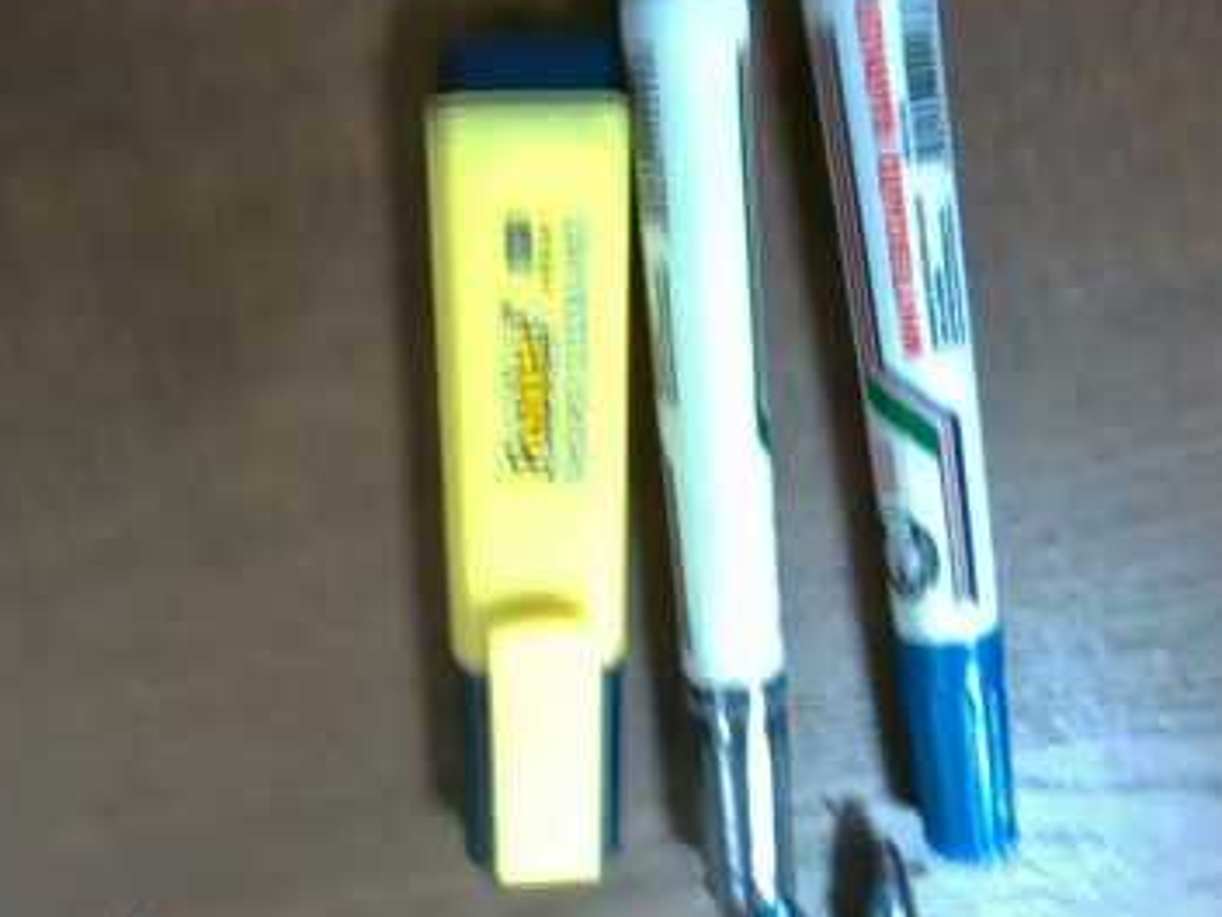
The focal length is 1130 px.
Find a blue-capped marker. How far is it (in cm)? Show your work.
Position in the image: (886, 161)
Endpoints: (867, 411), (978, 400)
Size in pixels = sqrt((978 - 867)^2 + (411 - 400)^2) = 112 px
Real size: about 1.5 cm
Depth = focal length * real size / size in pixels = 1130 * 1.5 / 112 = 15.1 cm
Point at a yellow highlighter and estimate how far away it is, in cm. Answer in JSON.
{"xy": [532, 109], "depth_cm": 13.9}
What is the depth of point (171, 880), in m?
0.183
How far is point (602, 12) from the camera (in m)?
0.149
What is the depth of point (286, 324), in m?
0.158
